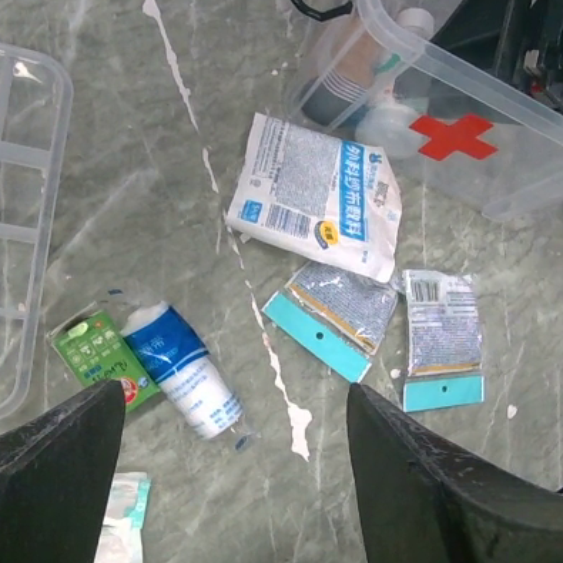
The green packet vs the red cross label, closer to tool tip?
The green packet.
